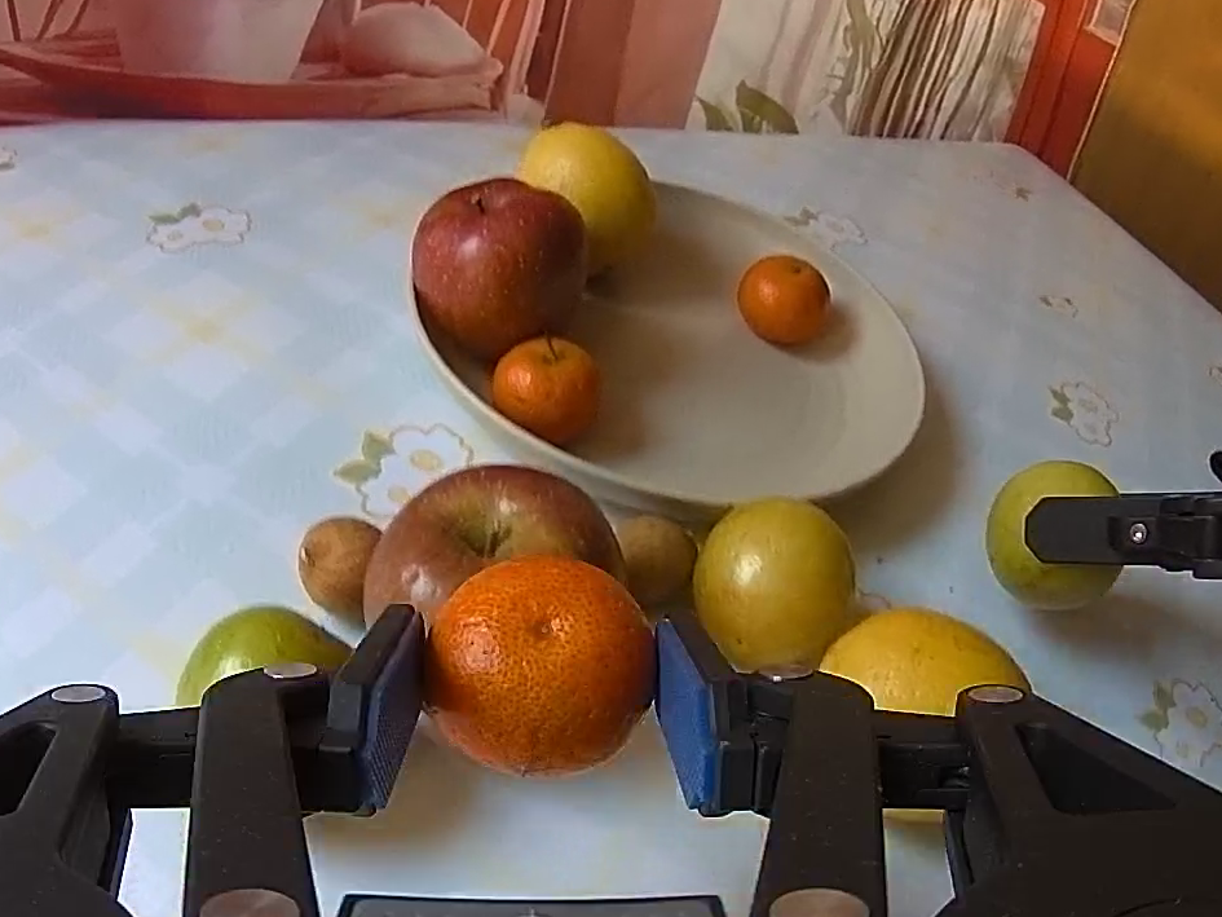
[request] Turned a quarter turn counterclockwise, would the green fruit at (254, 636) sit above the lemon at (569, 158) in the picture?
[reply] No
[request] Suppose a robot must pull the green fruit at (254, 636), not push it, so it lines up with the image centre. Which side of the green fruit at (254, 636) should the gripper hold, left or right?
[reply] Right
